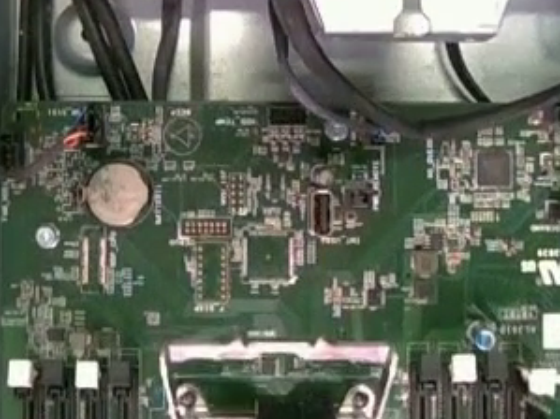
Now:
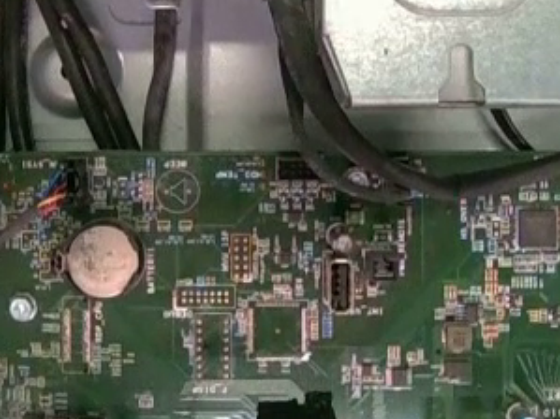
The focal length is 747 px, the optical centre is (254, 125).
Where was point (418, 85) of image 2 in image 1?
[378, 17]
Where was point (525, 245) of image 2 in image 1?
[483, 184]
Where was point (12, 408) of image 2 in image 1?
[37, 324]
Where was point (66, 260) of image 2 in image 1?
[86, 193]
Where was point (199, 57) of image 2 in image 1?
[201, 23]
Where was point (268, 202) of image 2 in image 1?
[261, 146]
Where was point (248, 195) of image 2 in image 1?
[243, 139]
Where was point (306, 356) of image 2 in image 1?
[292, 279]
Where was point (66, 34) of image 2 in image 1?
[86, 1]
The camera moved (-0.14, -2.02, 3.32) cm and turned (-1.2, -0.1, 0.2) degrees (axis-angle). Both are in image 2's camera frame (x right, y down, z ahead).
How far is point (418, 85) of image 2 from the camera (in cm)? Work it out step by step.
Same point in image 1: (378, 17)
Lens distortion: small
Corrected for the turn = (378, 17) rotated by (1.2, 0.1, -0.2) degrees = (379, 1)
Parallax in y = 1 - 85 = -84 px
Pixels from centre = 1 - 125 = -124 px
Depth = (focal length * move down - pixels from centre * move ahead) / parallax = (747 * (-2.02) - (-124) * 3.32) / (-84) = (-1508.94 - (-411.68)) / (-84) = -1097.26 / (-84) = 13.1 cm
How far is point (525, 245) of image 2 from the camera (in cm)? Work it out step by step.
Same point in image 1: (483, 184)
Lens distortion: small
Corrected for the turn = (483, 184) rotated by (1.2, 0.1, -0.2) degrees = (484, 168)
Parallax in y = 168 - 245 = -77 px
Pixels from centre = 168 - 125 = 43 px
Depth = (focal length * move down - pixels from centre * move ahead) / parallax = (747 * (-2.02) - 43 * 3.32) / (-77) = (-1508.94 - 142.76) / (-77) = -1651.7 / (-77) = 21.5 cm
